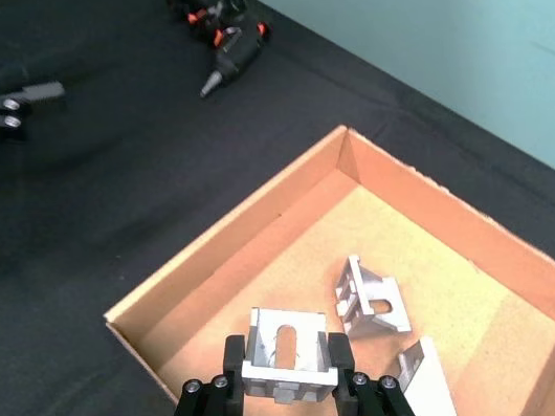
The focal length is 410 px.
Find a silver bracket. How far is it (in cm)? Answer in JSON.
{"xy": [359, 288], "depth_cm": 21.4}
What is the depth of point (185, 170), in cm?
31.0
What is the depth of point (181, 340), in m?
0.236
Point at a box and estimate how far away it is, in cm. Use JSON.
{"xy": [504, 312], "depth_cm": 25.7}
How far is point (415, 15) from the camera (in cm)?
62.0
